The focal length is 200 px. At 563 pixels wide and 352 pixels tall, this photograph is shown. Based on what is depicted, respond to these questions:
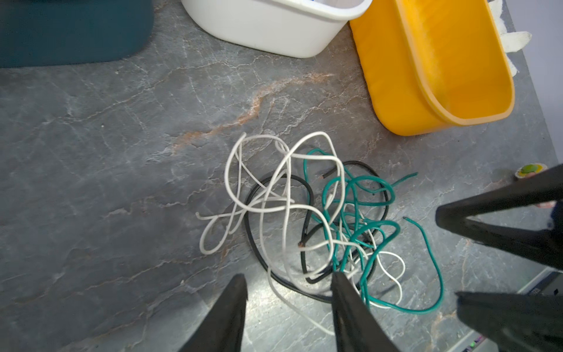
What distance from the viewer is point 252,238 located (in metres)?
0.159

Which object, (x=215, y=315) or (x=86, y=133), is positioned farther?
(x=86, y=133)

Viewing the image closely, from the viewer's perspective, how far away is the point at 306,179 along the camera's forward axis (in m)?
0.184

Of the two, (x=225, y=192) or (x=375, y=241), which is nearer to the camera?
(x=225, y=192)

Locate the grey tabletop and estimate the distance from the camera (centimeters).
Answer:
(91,183), 13.0 centimeters

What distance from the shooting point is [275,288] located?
161mm

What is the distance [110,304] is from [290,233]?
12.8 centimetres

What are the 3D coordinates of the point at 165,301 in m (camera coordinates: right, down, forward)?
(-0.081, 0.081, 0.134)

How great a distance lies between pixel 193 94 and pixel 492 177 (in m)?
0.416

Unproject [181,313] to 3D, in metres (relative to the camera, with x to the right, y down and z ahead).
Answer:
(-0.071, 0.091, 0.137)

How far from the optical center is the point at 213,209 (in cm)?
15.4

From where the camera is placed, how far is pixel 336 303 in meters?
0.086

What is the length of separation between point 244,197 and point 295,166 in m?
0.054

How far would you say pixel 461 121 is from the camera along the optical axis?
0.175 metres

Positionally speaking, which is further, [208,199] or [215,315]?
[208,199]

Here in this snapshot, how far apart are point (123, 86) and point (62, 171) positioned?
2.61 inches

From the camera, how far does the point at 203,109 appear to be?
0.163 meters

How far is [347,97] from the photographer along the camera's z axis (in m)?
0.220
